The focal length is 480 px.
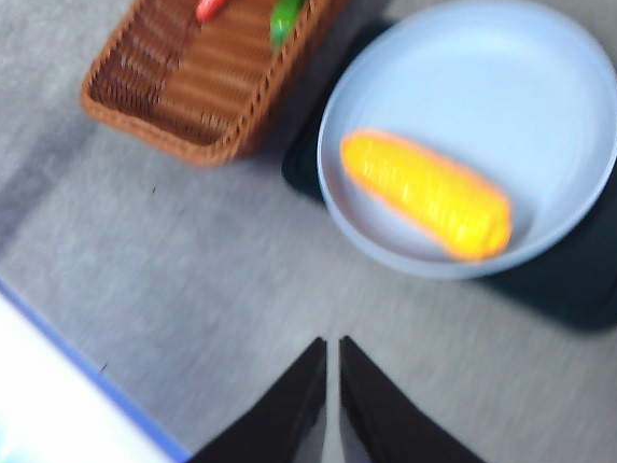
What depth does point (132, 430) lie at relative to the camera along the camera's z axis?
380 millimetres

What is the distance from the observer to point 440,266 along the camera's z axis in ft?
0.99

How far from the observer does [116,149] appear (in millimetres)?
501

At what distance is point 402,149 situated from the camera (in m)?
0.33

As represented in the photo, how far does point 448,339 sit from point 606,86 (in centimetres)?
18.9

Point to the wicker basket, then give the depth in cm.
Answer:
[182,85], 48.3 cm

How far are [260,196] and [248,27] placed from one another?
17.9 centimetres

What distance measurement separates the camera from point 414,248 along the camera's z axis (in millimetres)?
328

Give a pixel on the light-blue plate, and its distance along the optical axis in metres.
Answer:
(494, 74), 0.357 metres

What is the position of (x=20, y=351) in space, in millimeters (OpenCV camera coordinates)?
(-260, 109, 454)

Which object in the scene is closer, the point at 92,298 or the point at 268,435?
the point at 268,435

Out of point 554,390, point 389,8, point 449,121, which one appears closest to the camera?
point 554,390

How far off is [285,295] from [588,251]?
0.682 feet

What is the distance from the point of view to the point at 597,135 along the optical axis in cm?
30.2

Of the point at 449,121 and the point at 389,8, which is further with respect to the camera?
the point at 389,8

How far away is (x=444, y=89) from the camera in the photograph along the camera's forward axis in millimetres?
370

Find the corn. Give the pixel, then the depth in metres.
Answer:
(426, 192), 0.301 metres

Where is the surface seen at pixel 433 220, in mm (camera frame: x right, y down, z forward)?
(77, -7, 298)

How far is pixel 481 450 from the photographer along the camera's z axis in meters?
0.28

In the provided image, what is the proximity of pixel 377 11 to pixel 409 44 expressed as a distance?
0.244 feet
